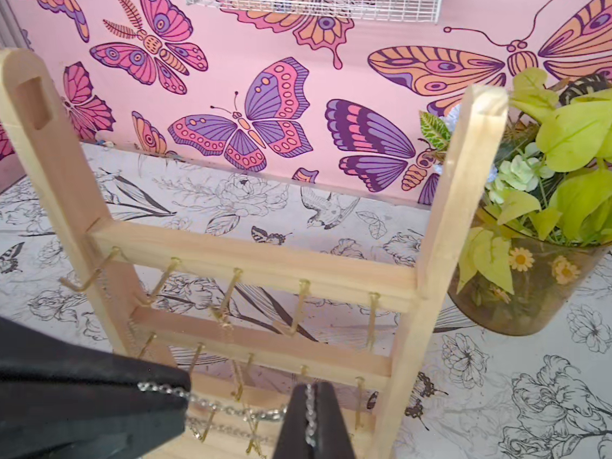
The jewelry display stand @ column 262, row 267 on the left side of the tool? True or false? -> true
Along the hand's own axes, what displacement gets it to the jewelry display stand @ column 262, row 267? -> 3.0 cm left, then 4.0 cm down, then 11.0 cm forward
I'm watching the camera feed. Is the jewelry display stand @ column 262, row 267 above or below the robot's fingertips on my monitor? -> above
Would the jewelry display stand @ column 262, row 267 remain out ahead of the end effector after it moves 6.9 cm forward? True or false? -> true
